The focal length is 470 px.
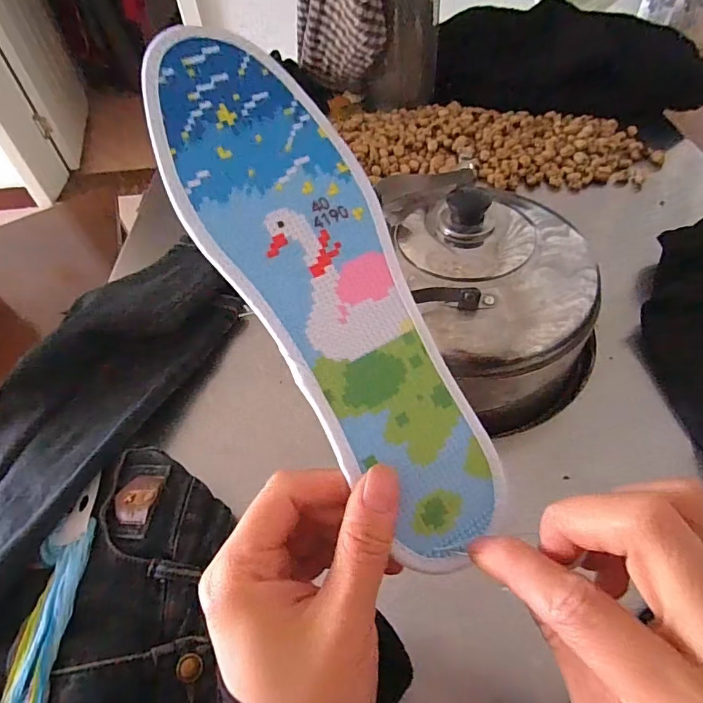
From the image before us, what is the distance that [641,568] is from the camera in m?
0.127

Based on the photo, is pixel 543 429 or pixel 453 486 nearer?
pixel 453 486

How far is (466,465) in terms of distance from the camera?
0.612ft

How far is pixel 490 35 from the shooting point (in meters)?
0.779

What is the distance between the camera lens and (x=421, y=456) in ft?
0.600

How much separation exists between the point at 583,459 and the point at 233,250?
0.359 metres

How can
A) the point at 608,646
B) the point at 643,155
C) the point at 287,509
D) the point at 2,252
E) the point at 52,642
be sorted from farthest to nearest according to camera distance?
the point at 2,252
the point at 643,155
the point at 52,642
the point at 287,509
the point at 608,646

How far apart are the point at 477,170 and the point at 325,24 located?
0.353 m

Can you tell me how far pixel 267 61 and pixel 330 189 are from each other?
0.207ft

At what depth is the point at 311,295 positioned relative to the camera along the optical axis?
0.618 ft

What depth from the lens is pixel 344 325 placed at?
0.189 metres

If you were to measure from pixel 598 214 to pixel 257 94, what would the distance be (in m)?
0.571

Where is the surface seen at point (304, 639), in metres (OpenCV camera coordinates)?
(-0.015, 0.095, 0.153)

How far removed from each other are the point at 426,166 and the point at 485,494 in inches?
24.03

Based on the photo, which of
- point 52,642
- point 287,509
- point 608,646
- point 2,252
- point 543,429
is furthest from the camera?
point 2,252

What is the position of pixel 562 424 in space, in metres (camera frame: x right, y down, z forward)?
(0.195, 0.067, 0.431)

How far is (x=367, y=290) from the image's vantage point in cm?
19.4

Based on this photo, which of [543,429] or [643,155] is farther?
[643,155]

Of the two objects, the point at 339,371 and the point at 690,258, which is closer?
the point at 339,371

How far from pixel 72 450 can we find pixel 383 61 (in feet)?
2.429

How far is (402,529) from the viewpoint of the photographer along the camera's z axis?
0.176 metres

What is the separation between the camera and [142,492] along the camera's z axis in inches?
14.63

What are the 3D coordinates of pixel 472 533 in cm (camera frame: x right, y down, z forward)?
(4.7, 7.1, 18.3)
